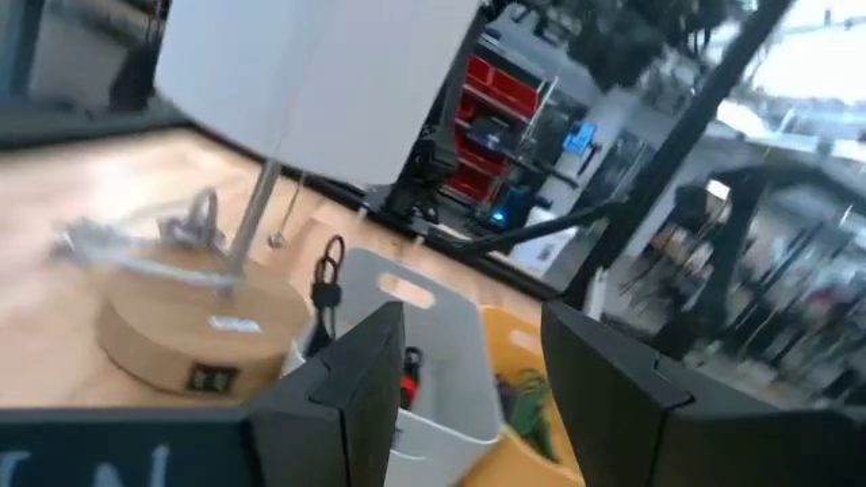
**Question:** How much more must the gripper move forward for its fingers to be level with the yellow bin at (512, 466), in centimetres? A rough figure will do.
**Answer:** 12 cm.

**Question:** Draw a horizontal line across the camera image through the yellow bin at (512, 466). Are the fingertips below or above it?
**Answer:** Above.

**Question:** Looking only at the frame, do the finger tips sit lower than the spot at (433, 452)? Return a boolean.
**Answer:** False.

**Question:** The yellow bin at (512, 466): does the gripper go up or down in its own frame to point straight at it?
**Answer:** Down.

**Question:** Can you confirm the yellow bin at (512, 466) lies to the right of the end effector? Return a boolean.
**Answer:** True

